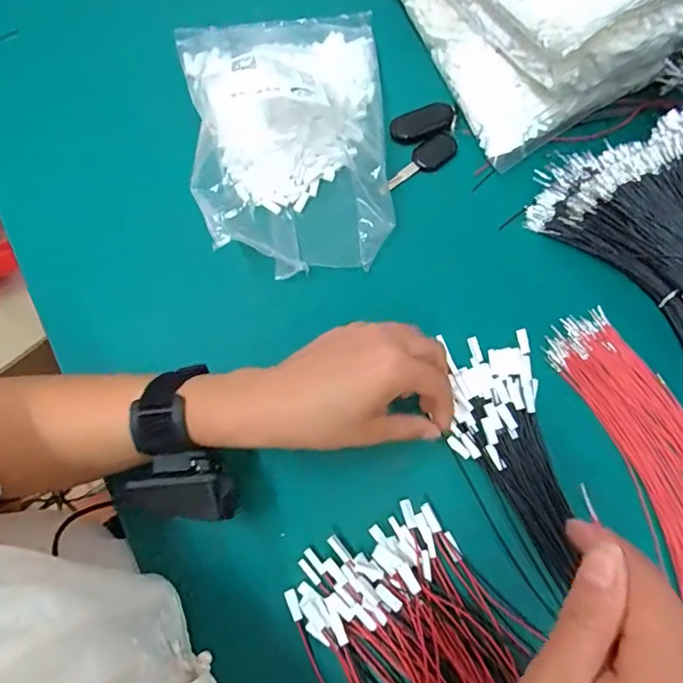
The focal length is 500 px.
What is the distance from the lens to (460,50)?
43.9cm

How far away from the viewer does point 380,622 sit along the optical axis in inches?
12.87

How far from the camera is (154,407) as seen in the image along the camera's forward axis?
0.30 meters

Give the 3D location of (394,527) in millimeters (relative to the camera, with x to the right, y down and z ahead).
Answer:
(37, 130, 348)

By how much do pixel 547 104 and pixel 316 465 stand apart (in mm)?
349

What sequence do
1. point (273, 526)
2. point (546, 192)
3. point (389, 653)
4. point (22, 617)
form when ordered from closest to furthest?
point (22, 617)
point (389, 653)
point (273, 526)
point (546, 192)

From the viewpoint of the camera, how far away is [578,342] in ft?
1.27

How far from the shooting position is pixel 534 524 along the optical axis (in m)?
0.34

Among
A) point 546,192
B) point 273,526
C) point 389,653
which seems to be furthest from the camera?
point 546,192

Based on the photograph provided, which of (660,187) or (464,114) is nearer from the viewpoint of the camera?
(660,187)

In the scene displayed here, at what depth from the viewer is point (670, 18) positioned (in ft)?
1.19

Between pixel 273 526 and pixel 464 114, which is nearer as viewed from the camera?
pixel 273 526

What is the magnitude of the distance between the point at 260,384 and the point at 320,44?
35.6cm

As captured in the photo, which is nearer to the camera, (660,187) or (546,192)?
(660,187)

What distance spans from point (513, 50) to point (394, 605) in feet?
1.38

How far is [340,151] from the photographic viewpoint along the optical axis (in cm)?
44.9

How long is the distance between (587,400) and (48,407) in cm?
36.8

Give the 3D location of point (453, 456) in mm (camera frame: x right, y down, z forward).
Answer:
(82, 84, 367)

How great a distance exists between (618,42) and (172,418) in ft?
1.32

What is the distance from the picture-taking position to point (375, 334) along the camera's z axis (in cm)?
30.4

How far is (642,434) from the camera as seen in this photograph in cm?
36.1

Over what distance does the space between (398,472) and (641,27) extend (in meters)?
0.37

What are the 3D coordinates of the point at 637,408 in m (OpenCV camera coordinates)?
(0.217, 0.049, 0.366)
